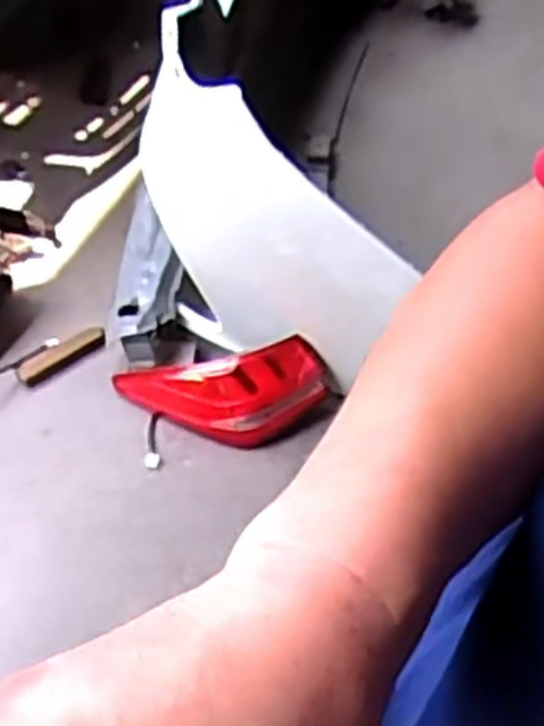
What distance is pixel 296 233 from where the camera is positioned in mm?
1491

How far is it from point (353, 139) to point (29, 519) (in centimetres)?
108.8

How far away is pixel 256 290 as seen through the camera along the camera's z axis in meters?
1.604

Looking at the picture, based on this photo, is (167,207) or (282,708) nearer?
(282,708)

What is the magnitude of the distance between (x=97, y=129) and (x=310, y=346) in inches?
31.71

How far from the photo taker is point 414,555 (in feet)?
0.819

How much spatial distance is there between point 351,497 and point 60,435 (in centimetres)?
144.8

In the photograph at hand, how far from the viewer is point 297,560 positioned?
0.796 feet

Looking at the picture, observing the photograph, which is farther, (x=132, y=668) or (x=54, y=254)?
(x=54, y=254)

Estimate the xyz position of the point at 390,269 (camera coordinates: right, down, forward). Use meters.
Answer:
(0.191, -0.145, 1.565)

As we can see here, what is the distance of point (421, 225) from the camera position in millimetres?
2138

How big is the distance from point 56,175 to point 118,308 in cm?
45.9

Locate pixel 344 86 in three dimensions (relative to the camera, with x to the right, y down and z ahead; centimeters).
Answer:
(18.6, -70.5, 257.2)

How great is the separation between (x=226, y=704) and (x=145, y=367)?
1.497 m

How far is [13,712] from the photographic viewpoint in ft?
0.640

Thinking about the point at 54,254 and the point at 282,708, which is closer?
the point at 282,708

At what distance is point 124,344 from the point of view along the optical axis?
5.440 ft

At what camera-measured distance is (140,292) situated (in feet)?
5.619

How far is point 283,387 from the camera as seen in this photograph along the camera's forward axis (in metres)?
1.647

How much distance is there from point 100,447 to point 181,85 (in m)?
0.608

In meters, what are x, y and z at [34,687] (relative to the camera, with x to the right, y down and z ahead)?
(-0.053, 0.072, 0.199)
